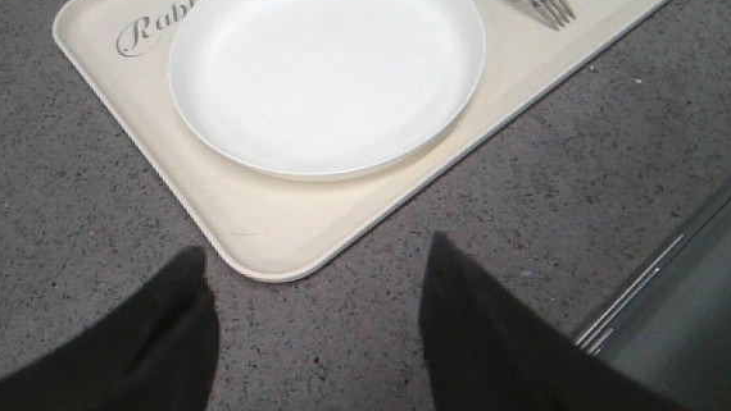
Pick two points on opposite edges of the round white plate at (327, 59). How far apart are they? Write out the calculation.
Real size ~ 17.9 cm
Edges: (169, 61), (482, 61)
Size in pixels = 482 - 169 = 313 px
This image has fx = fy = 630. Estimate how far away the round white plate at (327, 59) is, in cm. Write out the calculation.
Distance from the camera = focal length * real size / size in pixels = 630 * 17.9 / 313 = 36.0 cm
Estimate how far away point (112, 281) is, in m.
0.312
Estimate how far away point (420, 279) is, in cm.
29.2
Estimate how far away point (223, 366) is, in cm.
28.0
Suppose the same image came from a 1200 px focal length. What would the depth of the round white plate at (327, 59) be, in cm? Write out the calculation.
Distance from the camera = focal length * real size / size in pixels = 1200 * 17.9 / 313 = 68.6 cm
